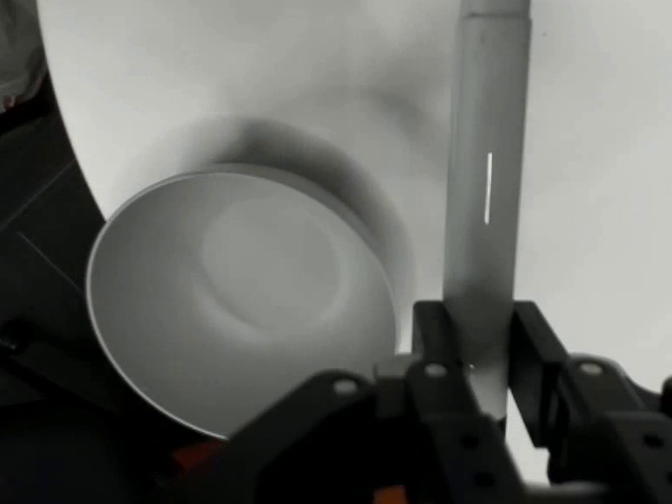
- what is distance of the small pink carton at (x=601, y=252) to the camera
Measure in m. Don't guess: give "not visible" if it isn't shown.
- not visible
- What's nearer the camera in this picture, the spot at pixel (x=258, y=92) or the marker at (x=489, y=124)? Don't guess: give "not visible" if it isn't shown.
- the marker at (x=489, y=124)
